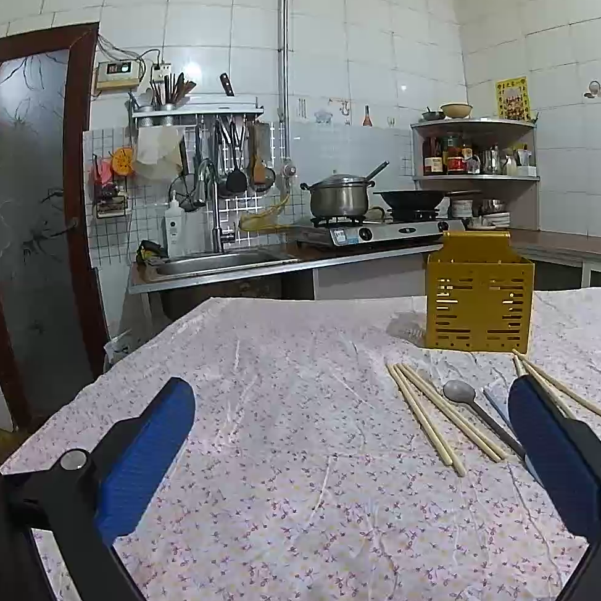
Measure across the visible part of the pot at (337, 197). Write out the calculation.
Real span ~ 18.0 cm
Edges: (344, 175), (355, 217)
Span in the image = sqrt((355 - 344)**2 + (217 - 175)**2) = 43 px
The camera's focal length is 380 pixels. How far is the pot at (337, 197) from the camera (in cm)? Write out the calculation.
Depth = focal length * real span / span in the image = 380 * 18.0 / 43 = 159.1 cm
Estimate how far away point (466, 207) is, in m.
2.213
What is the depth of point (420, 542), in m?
0.209
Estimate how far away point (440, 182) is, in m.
2.228
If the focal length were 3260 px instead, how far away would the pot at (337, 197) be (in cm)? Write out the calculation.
Depth = focal length * real span / span in the image = 3260 * 18.0 / 43 = 1364.7 cm
